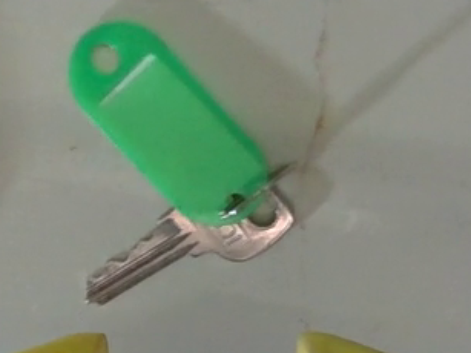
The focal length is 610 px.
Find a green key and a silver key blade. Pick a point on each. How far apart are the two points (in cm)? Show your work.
Green key: pixel (131, 83), depth ≈ 11.9 cm
Silver key blade: pixel (172, 240), depth ≈ 13.3 cm
Difference across the image ≈ 3.4 cm
Depth difference = 13.3 - 11.9 = 1.4 cm
Distance = √(difference across the image² + depth difference²) = √(3.4² + 1.4²) = 3.7 cm
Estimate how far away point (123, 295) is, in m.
0.140
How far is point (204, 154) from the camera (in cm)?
12.1
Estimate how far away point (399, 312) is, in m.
0.132
